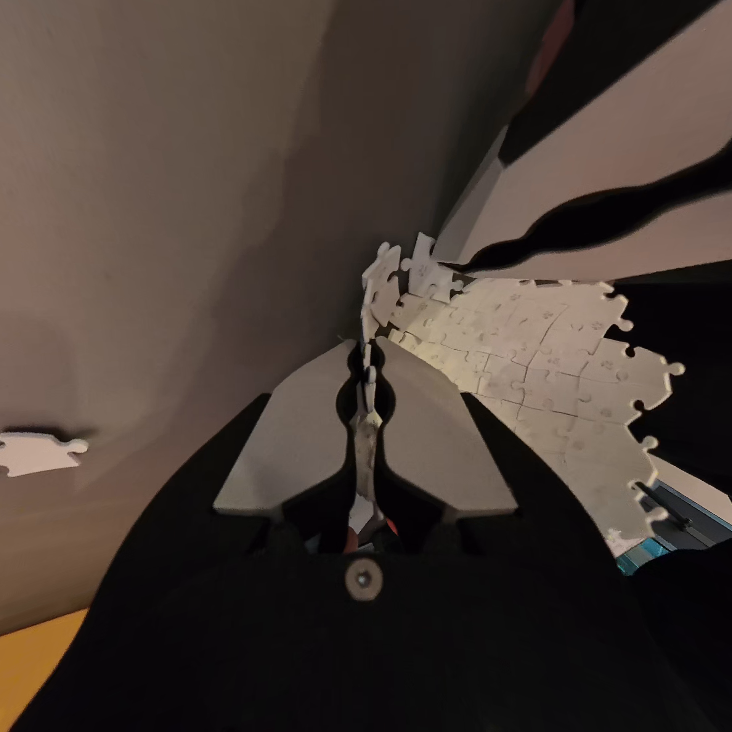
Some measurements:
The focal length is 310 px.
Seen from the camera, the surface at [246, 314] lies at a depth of 11.5cm.
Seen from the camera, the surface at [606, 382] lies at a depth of 15.6cm.
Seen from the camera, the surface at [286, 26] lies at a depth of 7.3cm.
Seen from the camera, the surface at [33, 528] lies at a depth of 12.6cm.
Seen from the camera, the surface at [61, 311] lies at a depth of 8.6cm.
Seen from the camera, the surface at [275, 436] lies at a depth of 7.9cm.
